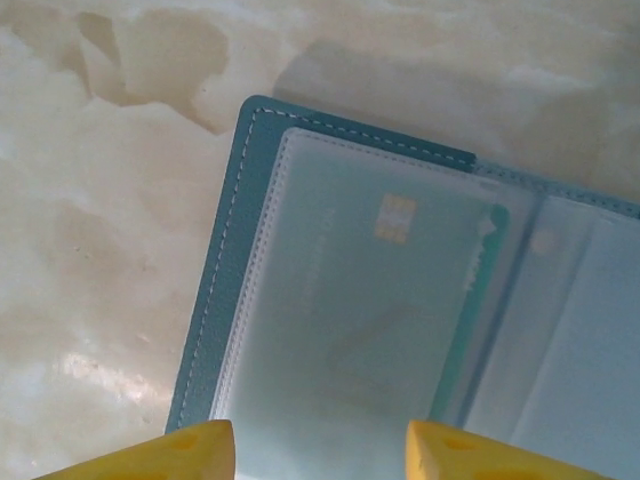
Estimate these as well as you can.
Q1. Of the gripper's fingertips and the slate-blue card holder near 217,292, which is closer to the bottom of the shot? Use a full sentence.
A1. The gripper's fingertips are closer to the bottom edge than the slate-blue card holder near 217,292.

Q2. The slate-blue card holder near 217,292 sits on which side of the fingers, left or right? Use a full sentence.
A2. Relative to my fingers, the slate-blue card holder near 217,292 is on my left.

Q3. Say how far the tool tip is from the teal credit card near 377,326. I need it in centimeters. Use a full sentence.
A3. Distance from the claw tips to the teal credit card near 377,326 is estimated at 3.2 cm.

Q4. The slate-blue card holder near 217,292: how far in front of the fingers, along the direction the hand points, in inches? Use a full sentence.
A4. In the pointing direction, the distance still to close between the jaws and the slate-blue card holder near 217,292 is 1.3 in.

